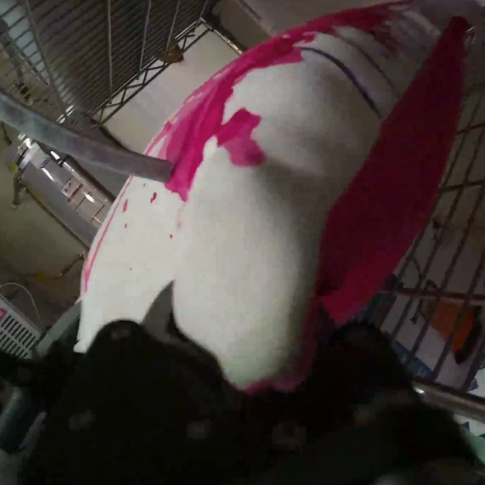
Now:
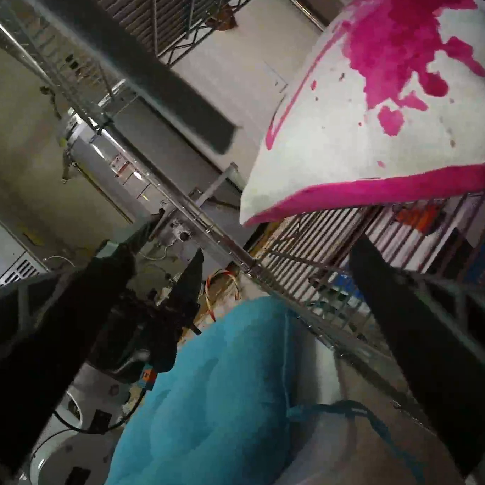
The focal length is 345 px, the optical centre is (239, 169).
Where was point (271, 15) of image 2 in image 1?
[215, 54]
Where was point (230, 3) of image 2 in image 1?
[178, 44]
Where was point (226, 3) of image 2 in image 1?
[174, 44]
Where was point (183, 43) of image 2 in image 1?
[134, 84]
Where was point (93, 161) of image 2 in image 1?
[44, 186]
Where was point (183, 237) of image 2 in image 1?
hidden
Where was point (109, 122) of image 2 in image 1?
[70, 155]
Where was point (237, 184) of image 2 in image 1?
hidden
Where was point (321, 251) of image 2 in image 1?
hidden
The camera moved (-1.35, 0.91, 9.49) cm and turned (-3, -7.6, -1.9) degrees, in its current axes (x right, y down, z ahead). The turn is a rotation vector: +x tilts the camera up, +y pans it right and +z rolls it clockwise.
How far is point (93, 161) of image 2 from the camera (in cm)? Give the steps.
Same point in image 1: (44, 186)
Lens distortion: too large to triangulate
Depth by eye ~ 220.0 cm
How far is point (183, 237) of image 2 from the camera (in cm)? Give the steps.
Same point in image 1: hidden, so can't triangulate
Depth by eye ~ 208.8 cm
